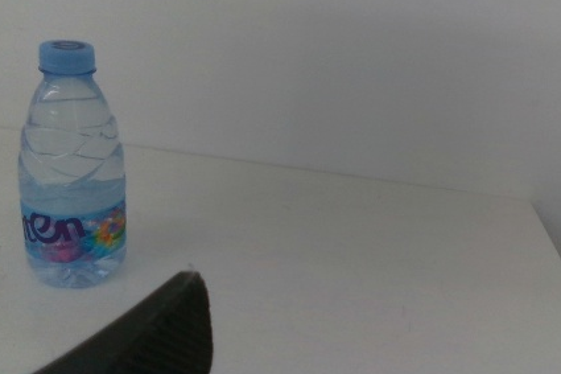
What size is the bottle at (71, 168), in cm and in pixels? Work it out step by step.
Physical size ≈ 16.5 cm
Endpoints: (68, 41), (74, 286)
Apparent size = √((74 - 68)² + (286 - 41)²) = 245 px
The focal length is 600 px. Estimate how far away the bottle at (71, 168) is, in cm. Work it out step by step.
Depth = focal length · physical size / apparent size = 600 · 16.5 / 245 = 40.4 cm
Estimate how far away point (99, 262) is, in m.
0.41
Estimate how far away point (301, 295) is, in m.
0.45
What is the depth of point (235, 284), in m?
0.45
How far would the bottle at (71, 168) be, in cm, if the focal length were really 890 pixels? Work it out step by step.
Depth = focal length · physical size / apparent size = 890 · 16.5 / 245 = 59.9 cm
